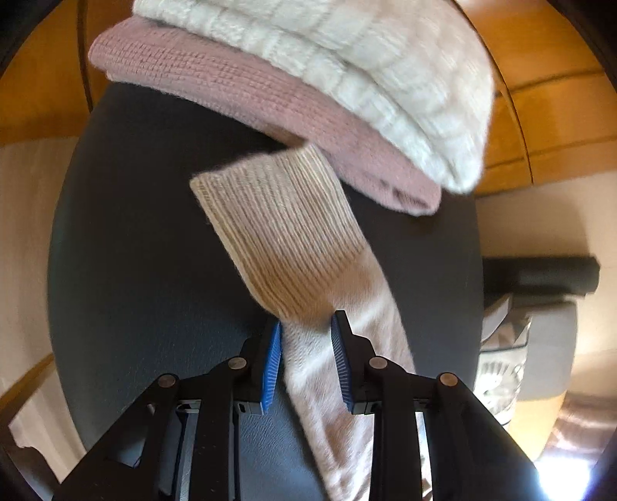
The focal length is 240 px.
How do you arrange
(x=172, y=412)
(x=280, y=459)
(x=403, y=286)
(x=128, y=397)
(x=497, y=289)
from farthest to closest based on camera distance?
(x=497, y=289) → (x=403, y=286) → (x=280, y=459) → (x=128, y=397) → (x=172, y=412)

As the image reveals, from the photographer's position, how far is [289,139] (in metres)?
0.131

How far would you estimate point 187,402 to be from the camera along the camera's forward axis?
61 millimetres

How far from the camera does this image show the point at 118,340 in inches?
3.16

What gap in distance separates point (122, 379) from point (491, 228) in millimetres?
1336

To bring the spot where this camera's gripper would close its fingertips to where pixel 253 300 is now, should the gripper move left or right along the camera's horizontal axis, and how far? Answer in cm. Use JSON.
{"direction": "left", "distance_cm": 2.8}

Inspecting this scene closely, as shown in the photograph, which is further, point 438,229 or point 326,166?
point 438,229

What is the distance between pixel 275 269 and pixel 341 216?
5.5cm

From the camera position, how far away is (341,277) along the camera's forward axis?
0.484 feet

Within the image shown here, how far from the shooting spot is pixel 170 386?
0.061 metres

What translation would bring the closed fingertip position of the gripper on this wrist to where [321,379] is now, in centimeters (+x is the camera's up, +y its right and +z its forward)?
(-4.2, 1.0, 0.6)

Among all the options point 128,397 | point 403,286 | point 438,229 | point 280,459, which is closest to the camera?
point 128,397

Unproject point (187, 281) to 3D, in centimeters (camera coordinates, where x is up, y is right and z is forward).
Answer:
(-1.1, -5.7, 10.4)

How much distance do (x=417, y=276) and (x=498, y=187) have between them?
1060mm

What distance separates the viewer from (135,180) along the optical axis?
0.090m

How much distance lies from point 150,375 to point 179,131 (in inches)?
5.02

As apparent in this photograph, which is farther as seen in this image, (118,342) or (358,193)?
(358,193)

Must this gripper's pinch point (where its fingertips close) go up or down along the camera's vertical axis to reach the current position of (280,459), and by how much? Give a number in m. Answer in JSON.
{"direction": "down", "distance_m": 0.105}

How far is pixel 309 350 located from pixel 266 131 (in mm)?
131

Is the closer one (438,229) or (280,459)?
(280,459)

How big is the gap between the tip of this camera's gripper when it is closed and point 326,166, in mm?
92

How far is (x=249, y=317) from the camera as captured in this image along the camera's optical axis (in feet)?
0.396

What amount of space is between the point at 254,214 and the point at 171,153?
5.8cm

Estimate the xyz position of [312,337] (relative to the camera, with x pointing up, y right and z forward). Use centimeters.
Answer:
(-4.6, 0.4, 13.1)

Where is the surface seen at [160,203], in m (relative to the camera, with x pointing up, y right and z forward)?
(0.027, -0.071, 0.098)

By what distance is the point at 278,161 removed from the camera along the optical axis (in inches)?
4.95

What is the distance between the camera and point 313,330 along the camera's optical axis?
132 millimetres
